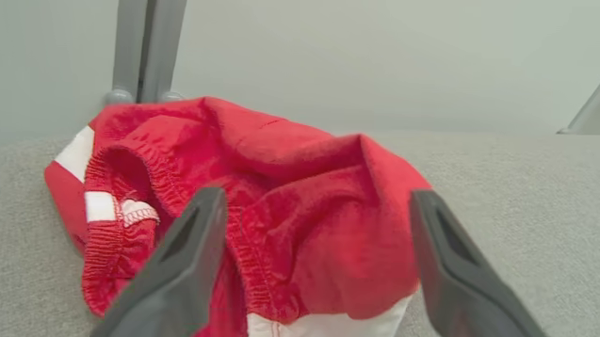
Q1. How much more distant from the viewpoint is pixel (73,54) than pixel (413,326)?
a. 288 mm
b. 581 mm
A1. a

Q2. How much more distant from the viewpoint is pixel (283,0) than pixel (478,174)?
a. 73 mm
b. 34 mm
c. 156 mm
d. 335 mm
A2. c

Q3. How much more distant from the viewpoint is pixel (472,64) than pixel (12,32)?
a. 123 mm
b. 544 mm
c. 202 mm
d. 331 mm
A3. d

